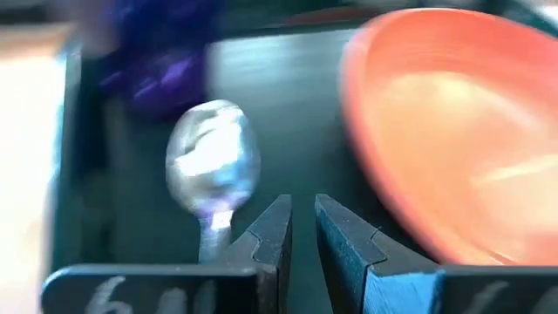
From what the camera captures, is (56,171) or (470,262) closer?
(470,262)

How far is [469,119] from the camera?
210mm

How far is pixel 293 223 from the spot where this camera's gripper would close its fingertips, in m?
0.04

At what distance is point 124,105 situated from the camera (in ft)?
0.56

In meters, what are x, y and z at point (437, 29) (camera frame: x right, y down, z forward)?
(0.125, -0.104, 0.224)

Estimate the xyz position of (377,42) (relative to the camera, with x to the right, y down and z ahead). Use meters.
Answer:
(0.064, -0.078, 0.186)

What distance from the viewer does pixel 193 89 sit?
17.0 cm

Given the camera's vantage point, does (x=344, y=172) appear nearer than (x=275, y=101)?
Yes

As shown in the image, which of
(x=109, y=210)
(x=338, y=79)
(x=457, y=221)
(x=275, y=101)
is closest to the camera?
(x=109, y=210)

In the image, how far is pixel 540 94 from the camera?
0.23m

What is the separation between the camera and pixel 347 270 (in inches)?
2.83

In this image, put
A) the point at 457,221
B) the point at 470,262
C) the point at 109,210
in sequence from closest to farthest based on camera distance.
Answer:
the point at 470,262 < the point at 109,210 < the point at 457,221

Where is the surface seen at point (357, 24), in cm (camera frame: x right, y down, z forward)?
(7.2, -12.6, 26.3)

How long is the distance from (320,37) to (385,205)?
0.16 m

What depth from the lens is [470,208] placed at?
0.551 feet

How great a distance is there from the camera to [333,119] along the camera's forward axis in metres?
0.20

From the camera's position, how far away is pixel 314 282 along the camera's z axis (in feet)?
0.45

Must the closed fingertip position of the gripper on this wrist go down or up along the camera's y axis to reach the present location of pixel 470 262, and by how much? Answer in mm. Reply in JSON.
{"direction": "down", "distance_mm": 25}

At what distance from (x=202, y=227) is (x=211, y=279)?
11.2cm

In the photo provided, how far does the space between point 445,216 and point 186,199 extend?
145mm

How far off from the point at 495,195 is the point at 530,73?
0.443 feet

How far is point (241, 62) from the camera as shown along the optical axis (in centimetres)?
21.5

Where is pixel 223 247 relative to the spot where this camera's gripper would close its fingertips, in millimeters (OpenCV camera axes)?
(-37, 23, 25)

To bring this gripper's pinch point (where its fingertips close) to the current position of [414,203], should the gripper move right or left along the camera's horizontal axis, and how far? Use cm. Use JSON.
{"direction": "right", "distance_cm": 5.1}

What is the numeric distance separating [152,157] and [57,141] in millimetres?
48

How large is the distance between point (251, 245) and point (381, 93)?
16.7cm

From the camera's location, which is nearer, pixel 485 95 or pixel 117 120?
pixel 117 120
